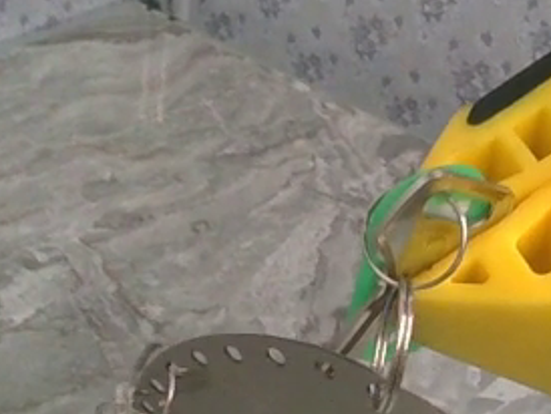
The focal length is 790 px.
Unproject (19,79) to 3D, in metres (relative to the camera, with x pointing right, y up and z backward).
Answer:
(-0.207, 0.105, -0.682)

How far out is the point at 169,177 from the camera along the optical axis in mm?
603

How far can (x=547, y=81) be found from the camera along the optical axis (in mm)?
146

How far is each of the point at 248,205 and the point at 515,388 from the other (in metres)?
0.232

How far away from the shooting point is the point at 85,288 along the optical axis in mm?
501

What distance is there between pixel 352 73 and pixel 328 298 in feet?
1.167

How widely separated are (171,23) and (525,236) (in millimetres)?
714

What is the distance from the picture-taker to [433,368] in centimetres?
48.3

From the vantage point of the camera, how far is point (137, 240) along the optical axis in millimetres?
542

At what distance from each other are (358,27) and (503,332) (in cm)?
68.5

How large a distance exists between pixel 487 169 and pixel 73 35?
663 mm

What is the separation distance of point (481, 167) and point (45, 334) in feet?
1.214

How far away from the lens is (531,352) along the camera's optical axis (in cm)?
13.5

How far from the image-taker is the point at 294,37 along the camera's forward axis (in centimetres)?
83.7

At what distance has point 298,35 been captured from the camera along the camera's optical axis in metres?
0.832

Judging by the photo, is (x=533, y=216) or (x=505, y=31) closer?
(x=533, y=216)

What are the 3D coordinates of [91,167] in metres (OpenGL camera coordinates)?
(-0.131, 0.028, -0.599)

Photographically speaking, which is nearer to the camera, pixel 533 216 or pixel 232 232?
pixel 533 216

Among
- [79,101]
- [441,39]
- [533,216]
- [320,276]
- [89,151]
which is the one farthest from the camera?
[441,39]

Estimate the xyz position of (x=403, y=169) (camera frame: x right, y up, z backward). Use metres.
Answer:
(0.108, 0.031, -0.657)

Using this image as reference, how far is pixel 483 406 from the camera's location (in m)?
0.462

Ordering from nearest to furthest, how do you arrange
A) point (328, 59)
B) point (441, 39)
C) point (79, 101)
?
point (79, 101), point (441, 39), point (328, 59)
